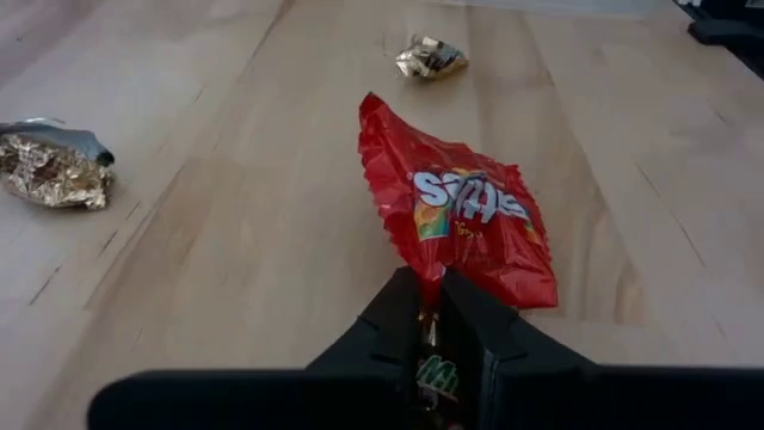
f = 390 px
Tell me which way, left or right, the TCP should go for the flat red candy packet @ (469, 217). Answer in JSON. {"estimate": "right"}
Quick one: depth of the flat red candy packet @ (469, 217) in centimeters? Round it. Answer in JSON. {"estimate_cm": 10}
